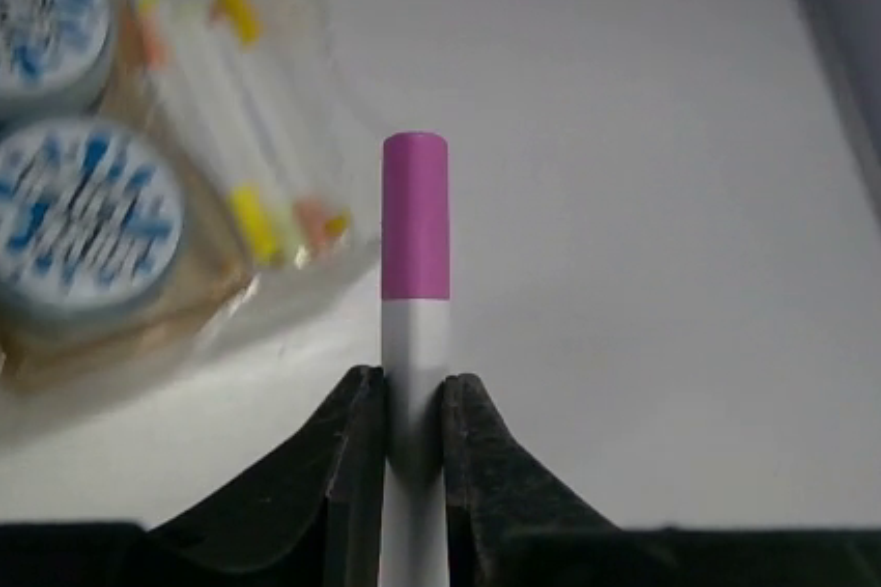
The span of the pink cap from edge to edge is 1.3 cm.
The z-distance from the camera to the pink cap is 15.4 cm.
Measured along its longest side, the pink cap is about 3.2 cm.
